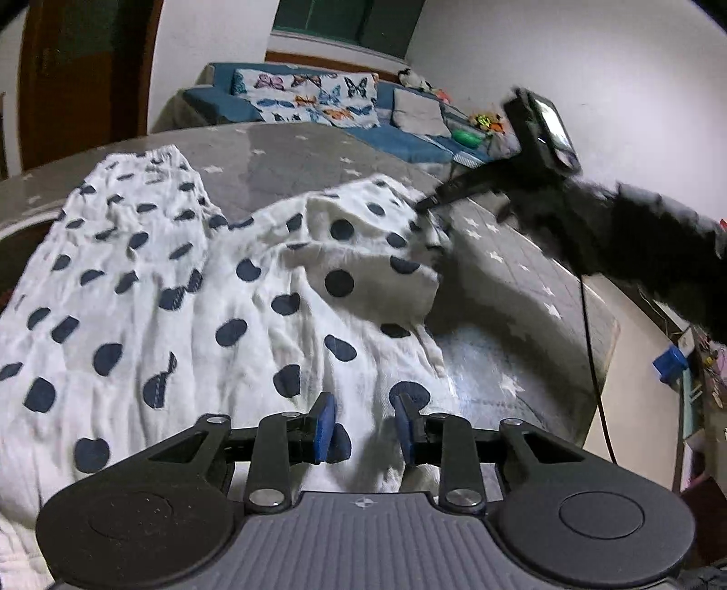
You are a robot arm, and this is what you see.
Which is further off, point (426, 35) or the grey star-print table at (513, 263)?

Point (426, 35)

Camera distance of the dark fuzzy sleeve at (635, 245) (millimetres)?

224 millimetres

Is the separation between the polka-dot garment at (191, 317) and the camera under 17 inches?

Yes

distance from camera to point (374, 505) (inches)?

2.4 inches

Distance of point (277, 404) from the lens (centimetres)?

16.2 centimetres

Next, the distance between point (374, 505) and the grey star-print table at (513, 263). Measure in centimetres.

39.2 centimetres

